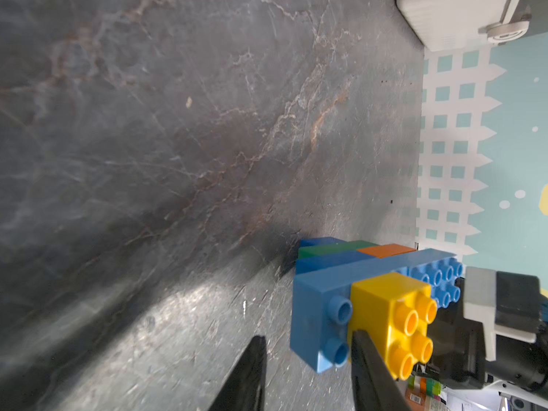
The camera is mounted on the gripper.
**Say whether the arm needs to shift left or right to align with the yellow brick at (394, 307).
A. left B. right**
B

